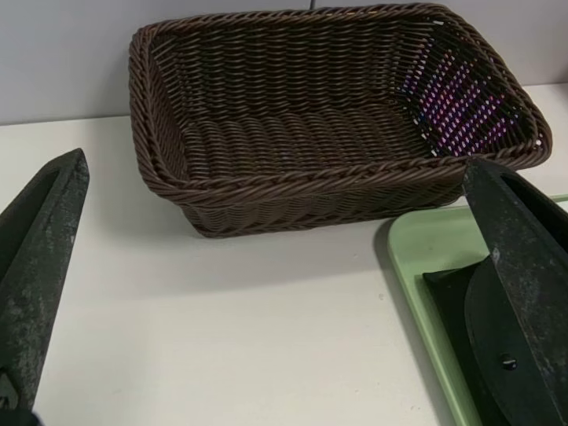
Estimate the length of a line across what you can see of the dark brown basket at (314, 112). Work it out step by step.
Actual size ≈ 29.8 cm
Opposite edges: (133, 133), (526, 95)
Size in the image = √((526 - 133)² + (133 - 95)²) = 395 px
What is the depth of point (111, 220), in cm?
42.8
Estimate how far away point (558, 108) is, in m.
0.539
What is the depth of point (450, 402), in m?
0.321
